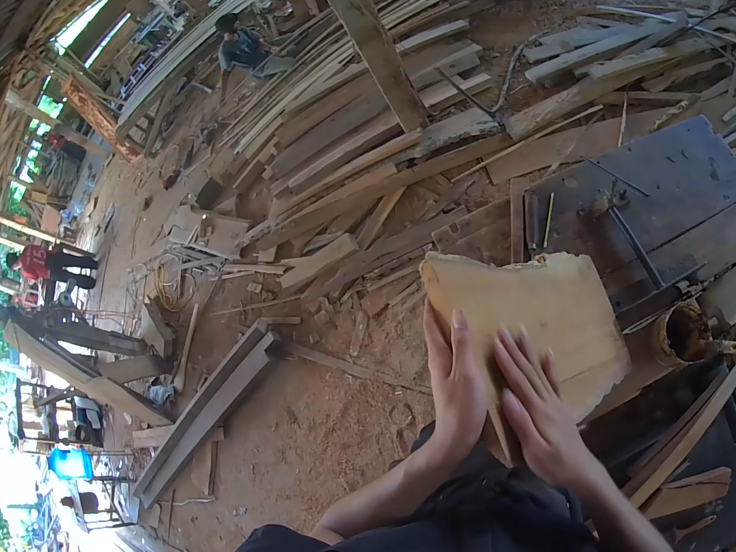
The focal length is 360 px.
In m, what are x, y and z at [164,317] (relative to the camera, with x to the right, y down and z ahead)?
(-1.628, 0.279, 2.517)

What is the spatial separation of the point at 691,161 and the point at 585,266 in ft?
1.56

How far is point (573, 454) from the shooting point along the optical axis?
288mm

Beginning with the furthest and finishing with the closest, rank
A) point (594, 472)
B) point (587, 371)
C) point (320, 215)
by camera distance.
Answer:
point (320, 215) → point (587, 371) → point (594, 472)

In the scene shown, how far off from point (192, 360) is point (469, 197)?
2086 millimetres

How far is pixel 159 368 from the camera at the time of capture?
7.708 ft

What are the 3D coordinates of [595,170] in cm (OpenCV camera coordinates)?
(53.8, -27.4, 72.7)

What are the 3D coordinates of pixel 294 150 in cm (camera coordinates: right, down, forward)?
(-50.3, -80.9, 222.4)

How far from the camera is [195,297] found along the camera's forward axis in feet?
8.10

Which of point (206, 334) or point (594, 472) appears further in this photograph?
point (206, 334)

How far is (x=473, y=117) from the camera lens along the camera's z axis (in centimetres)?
172.9

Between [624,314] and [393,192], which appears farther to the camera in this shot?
[393,192]

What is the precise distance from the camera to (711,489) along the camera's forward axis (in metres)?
0.40

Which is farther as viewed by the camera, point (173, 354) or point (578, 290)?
point (173, 354)

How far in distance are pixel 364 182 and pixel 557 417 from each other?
5.559ft

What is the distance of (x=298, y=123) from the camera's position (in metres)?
2.34

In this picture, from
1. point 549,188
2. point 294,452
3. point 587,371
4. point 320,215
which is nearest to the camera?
point 587,371

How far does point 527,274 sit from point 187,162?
3.69 m

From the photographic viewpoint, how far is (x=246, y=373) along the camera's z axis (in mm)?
1894

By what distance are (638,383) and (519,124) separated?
4.924ft

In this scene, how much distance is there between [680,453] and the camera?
1.529 ft

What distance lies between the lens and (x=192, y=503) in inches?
75.61

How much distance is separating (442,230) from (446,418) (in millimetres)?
586
